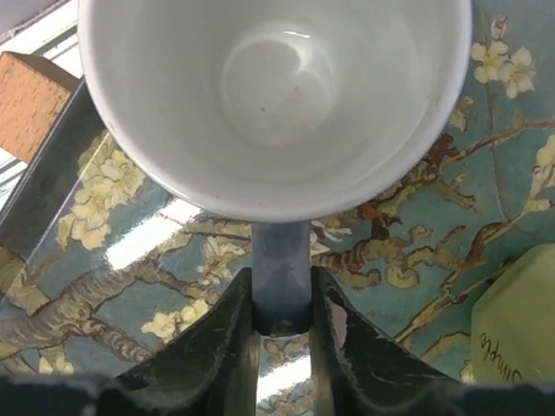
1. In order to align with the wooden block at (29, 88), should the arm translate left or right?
left
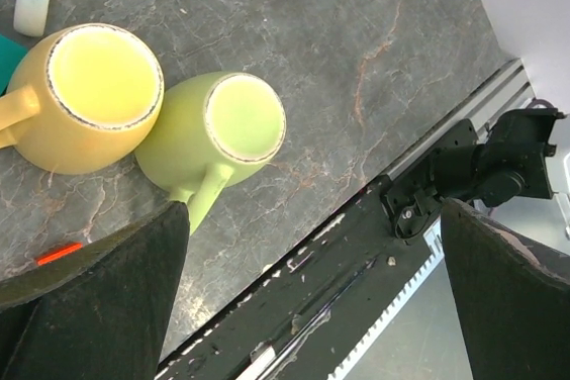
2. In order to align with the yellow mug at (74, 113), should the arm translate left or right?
left
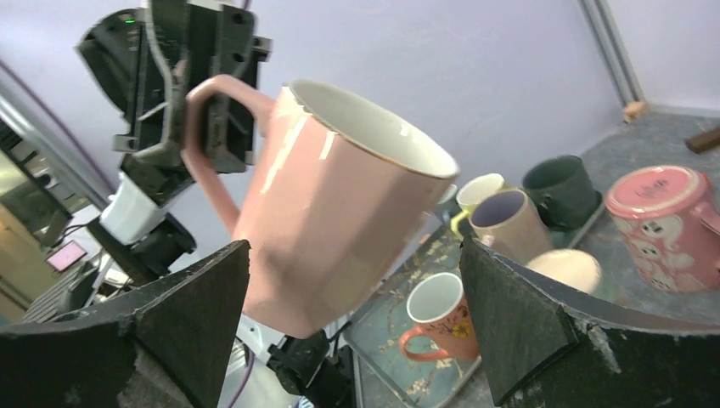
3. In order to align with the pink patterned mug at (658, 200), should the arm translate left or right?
right
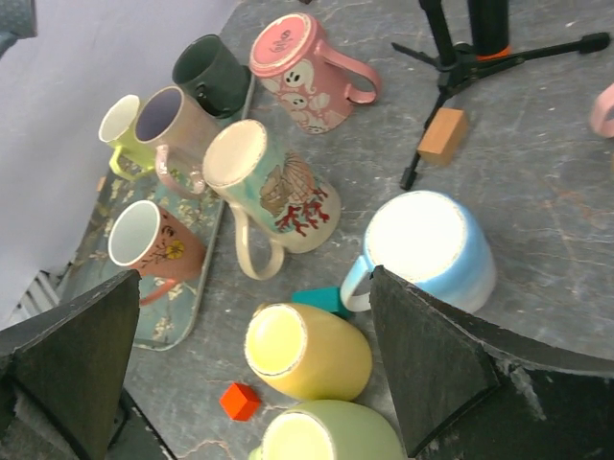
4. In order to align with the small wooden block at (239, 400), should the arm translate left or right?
left
